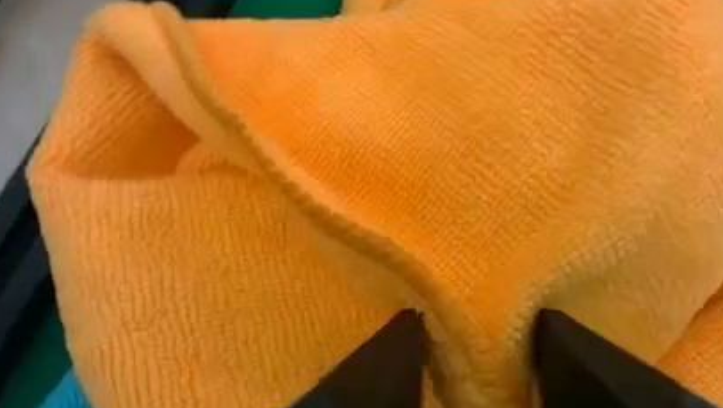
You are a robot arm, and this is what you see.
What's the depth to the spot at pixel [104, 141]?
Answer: 13.5 centimetres
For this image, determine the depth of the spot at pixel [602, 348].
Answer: 8.0 centimetres
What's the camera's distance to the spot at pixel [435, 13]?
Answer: 13.3 centimetres
